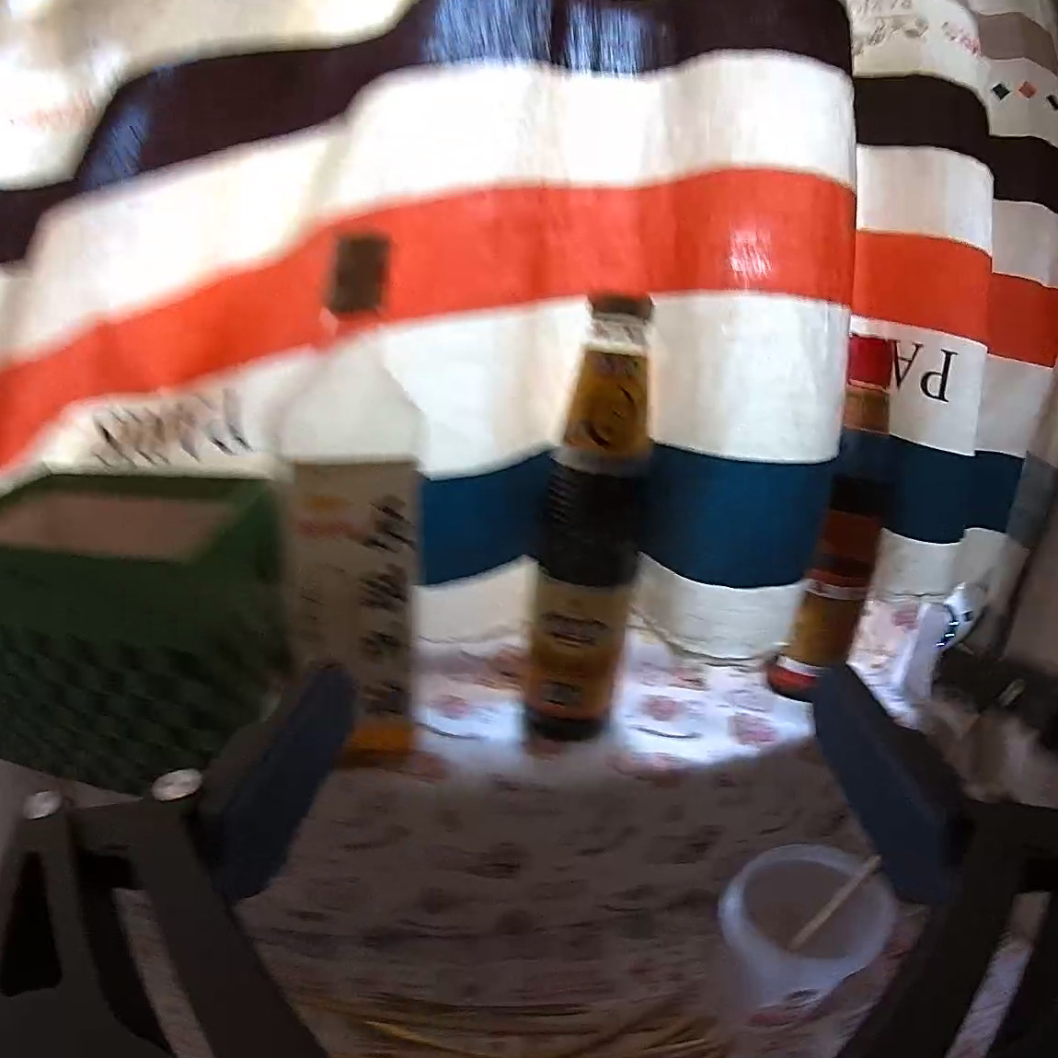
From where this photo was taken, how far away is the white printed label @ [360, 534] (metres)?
Around 0.228 m
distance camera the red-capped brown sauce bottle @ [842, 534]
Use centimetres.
Around 34.5 cm
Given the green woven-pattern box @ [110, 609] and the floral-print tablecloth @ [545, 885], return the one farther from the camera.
The floral-print tablecloth
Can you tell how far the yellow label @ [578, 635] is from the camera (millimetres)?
Around 292 mm
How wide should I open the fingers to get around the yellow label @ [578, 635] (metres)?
Around 0.049 m
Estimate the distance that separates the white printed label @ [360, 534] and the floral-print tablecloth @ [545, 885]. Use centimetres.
Around 23.8 cm
